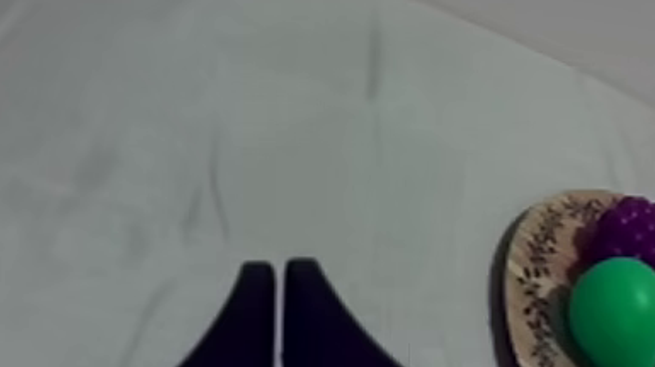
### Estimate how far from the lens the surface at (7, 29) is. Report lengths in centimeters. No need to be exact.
The surface at (7, 29) sits about 43 centimeters away.

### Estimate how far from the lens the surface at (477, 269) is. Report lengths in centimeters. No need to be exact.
The surface at (477, 269) sits about 41 centimeters away.

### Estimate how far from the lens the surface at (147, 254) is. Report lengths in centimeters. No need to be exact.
The surface at (147, 254) sits about 34 centimeters away.

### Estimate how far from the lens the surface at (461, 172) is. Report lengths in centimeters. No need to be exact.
The surface at (461, 172) sits about 48 centimeters away.

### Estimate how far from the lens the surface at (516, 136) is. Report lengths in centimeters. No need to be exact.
The surface at (516, 136) sits about 55 centimeters away.

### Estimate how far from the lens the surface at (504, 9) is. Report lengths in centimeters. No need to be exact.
The surface at (504, 9) sits about 66 centimeters away.

